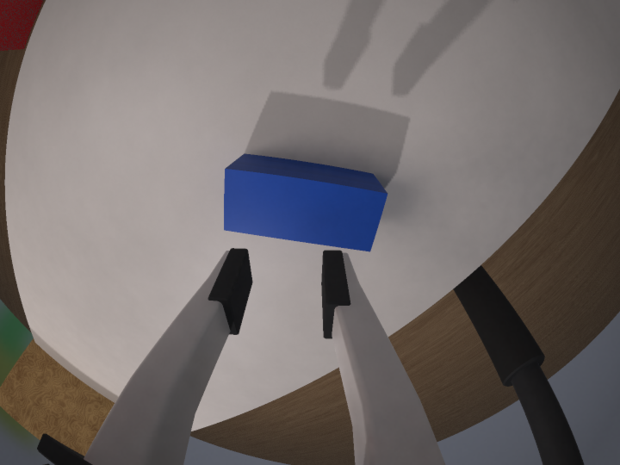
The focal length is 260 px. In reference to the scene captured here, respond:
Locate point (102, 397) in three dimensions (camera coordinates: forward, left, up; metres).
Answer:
(0.446, 0.576, -0.456)

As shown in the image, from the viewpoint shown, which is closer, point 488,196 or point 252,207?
point 252,207

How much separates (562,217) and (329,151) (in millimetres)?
1726

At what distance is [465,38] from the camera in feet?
0.381

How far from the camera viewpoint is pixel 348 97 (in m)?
0.144

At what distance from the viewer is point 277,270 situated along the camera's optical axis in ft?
0.679

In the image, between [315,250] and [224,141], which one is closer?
[224,141]

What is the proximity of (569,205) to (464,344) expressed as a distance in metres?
1.185

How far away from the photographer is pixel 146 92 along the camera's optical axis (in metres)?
0.139

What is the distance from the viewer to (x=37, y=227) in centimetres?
19.5

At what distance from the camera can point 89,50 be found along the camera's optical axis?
11.5 cm

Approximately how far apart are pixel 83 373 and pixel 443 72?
2.720 feet

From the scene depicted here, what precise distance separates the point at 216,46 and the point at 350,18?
0.280 feet

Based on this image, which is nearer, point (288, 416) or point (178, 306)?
point (178, 306)

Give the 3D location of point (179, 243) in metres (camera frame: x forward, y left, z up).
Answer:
(0.197, 0.109, -0.009)

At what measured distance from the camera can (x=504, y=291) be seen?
4.188 ft

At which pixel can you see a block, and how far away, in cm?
(302, 201), 13.6 cm

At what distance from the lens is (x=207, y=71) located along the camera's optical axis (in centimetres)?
13.5
